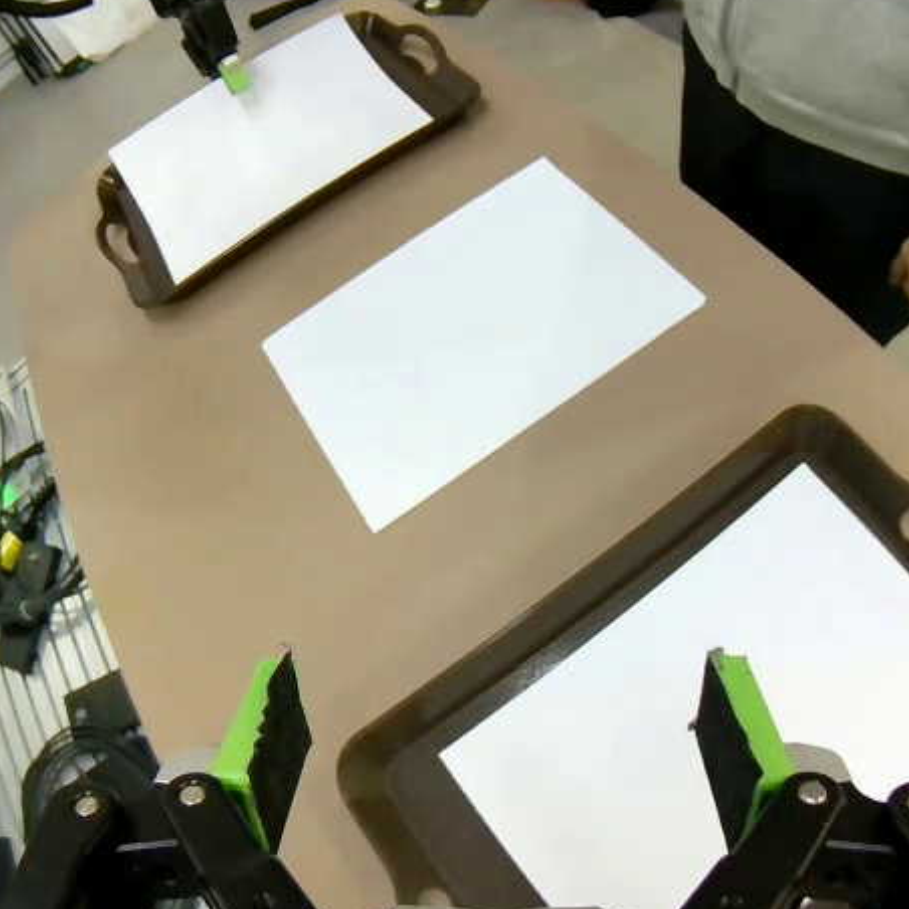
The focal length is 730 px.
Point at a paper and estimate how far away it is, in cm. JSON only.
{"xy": [527, 294], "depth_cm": 55.4}
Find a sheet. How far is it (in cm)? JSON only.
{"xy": [228, 159], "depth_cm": 70.8}
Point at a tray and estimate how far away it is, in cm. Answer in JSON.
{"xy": [435, 843], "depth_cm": 39.5}
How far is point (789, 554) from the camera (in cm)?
42.6
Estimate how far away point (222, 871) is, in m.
0.08
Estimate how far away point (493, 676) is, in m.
0.43
